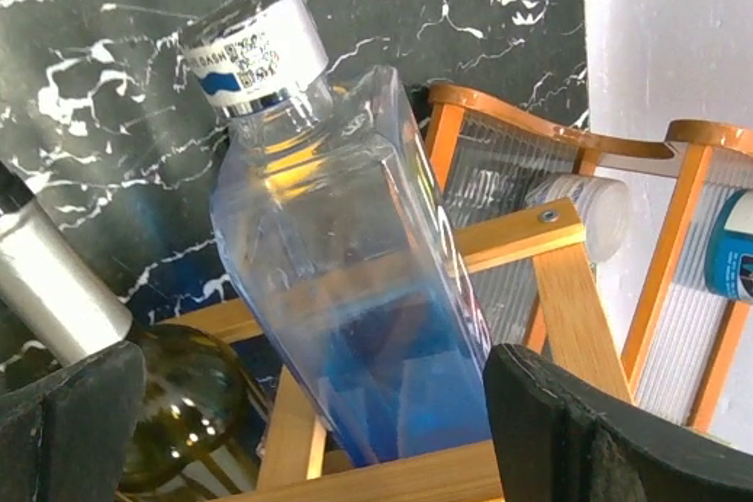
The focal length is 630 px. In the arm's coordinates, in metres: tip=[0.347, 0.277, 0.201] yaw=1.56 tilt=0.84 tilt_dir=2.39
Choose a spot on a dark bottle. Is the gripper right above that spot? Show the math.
Dark bottle: pixel (190, 462)
Going straight down, the gripper lands at: (83, 229)
Error right in the image ≈ -0.001 m
Error up in the image ≈ -0.068 m
Image right, in the arm's axes = (cos(yaw), sin(yaw)) = (cos(1.56), sin(1.56)) = (0.011, 1.000)
Image up, in the arm's axes = (-sin(yaw), cos(yaw)) = (-1.000, 0.011)
Move = error right × image right + error up × image up = -0.001 × (0.011, 1.000) + (-0.068) × (-1.000, 0.011) = (0.068, -0.002) m
Target = tip + move = (0.347, 0.277) + (0.068, -0.002) = (0.415, 0.275) m
Distance to move = √(0.068² + (-0.002)²) = 0.068 m
Lined up (within 0.02 m)? 0.068 ≥ 0.02, so no
